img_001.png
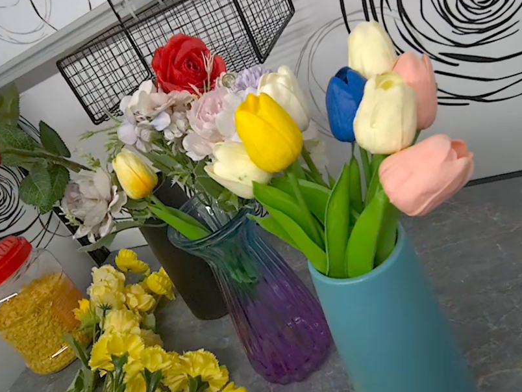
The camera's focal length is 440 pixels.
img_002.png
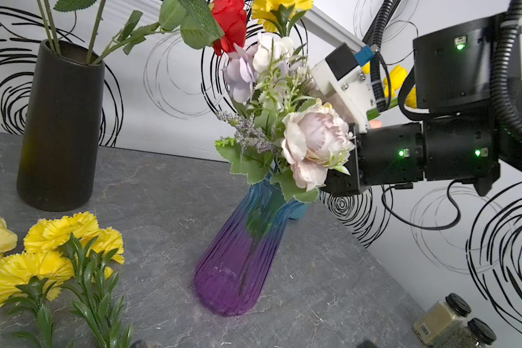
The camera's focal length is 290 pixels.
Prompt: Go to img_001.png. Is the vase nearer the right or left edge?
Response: right

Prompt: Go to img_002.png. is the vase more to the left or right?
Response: left

